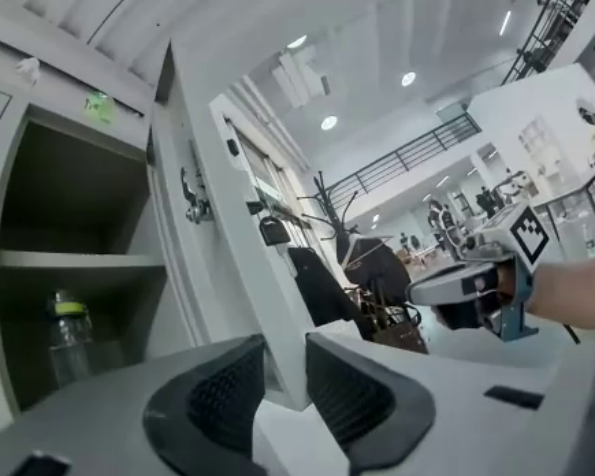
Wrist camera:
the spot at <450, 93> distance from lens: 16.1 ft.
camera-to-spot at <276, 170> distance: 18.6 ft.
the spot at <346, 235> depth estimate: 3.8 ft.
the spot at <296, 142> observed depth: 18.9 ft.
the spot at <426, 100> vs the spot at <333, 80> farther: The spot at <426, 100>.
